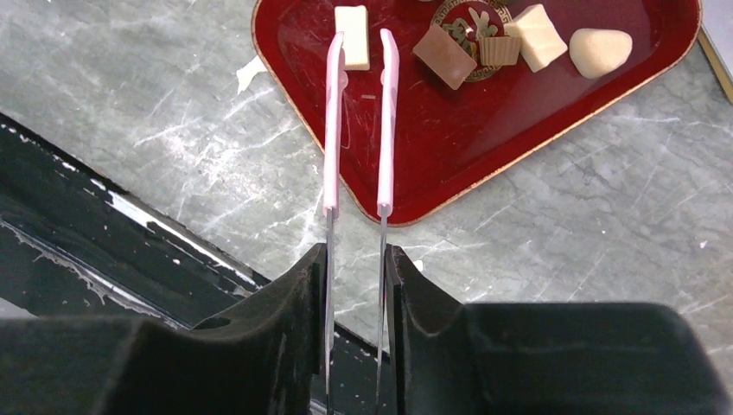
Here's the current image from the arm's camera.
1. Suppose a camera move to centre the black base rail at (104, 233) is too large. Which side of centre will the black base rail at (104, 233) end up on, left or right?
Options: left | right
right
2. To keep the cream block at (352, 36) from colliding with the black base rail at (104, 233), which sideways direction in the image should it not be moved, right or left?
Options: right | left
left
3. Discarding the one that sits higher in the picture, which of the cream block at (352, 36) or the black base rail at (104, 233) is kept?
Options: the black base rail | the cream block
the black base rail
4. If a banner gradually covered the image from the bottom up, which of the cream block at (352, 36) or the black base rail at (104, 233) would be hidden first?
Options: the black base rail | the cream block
the black base rail
